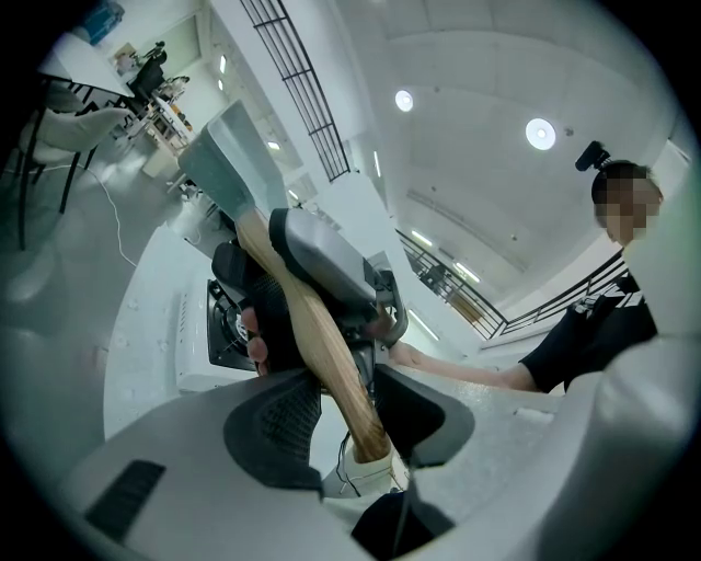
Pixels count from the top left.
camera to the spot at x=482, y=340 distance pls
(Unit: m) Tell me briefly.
Its depth is about 3.27 m.
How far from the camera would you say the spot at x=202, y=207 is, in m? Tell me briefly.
Roughly 2.39 m.
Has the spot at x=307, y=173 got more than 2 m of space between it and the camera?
Yes.
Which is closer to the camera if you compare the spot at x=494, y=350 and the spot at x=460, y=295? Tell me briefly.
Should be the spot at x=494, y=350.
